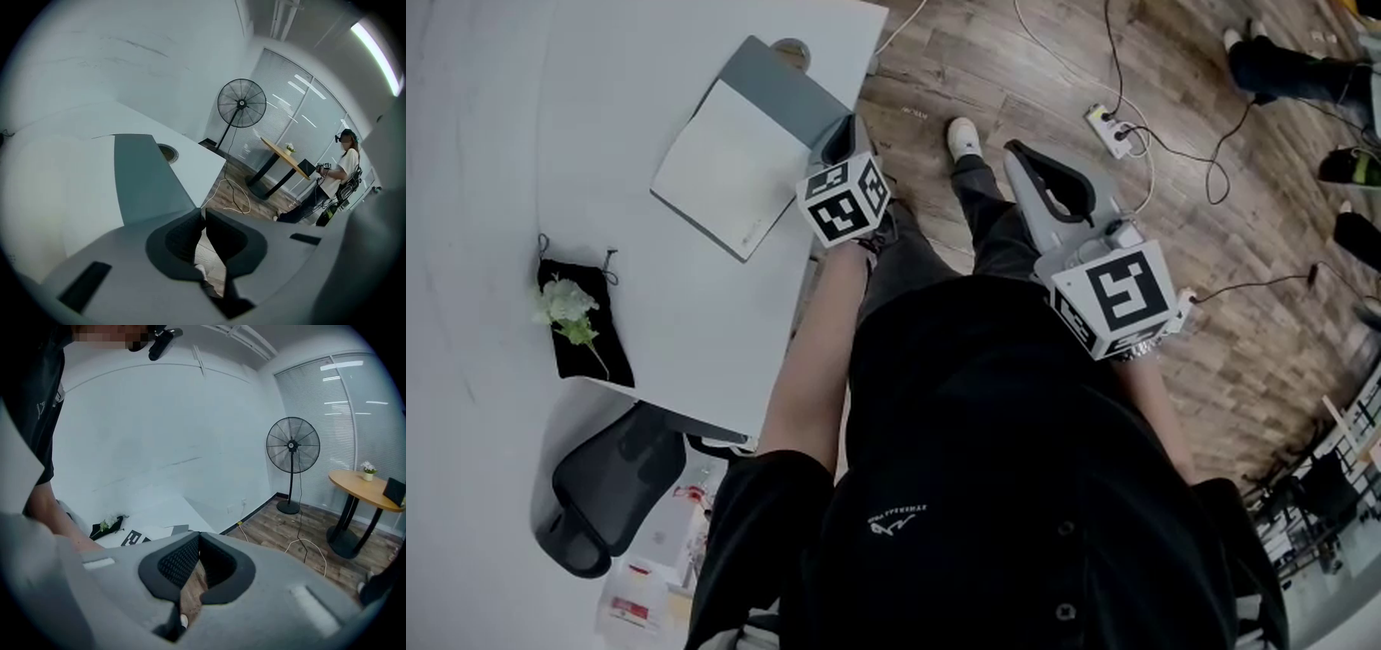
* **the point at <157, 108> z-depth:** 2.0 ft
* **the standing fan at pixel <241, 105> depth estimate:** 4.5 ft
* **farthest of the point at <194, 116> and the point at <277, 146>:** the point at <277, 146>
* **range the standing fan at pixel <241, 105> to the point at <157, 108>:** 4.4 ft
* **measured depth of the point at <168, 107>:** 2.3 ft
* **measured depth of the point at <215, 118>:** 6.4 ft
